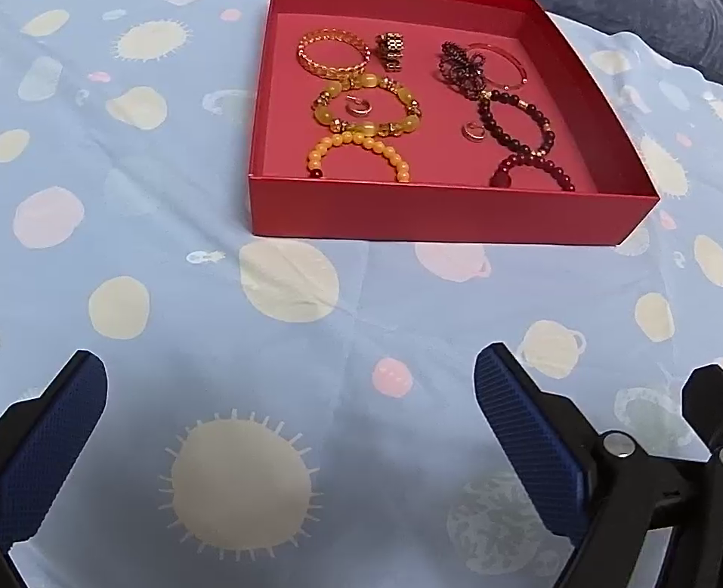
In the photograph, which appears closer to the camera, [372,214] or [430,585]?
[430,585]

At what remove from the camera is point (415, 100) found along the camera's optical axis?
0.300 metres

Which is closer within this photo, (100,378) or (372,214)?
(100,378)

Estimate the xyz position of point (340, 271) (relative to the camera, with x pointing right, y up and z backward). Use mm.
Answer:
(-11, 12, -241)

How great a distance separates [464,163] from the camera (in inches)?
11.46

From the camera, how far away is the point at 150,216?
0.236m

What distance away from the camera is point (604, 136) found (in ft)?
0.935

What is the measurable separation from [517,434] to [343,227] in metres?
0.164

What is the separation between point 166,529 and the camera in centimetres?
16.9

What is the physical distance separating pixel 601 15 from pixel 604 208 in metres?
0.851

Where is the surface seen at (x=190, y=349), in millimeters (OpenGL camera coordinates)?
(-79, -28, -208)

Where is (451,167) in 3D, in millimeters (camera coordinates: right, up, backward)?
(59, 79, -288)

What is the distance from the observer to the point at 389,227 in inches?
9.52

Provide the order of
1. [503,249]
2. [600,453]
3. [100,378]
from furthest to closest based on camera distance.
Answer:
[503,249] > [100,378] > [600,453]

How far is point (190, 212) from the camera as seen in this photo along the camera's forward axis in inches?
9.50

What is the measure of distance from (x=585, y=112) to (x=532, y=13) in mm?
126

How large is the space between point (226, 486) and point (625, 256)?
0.889ft

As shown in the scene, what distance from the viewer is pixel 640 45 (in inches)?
16.60

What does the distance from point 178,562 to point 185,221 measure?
0.574ft

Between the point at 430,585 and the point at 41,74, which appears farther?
the point at 41,74

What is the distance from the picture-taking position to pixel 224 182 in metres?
0.254

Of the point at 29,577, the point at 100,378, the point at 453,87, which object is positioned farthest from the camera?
the point at 453,87

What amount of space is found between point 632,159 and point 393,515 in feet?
0.818
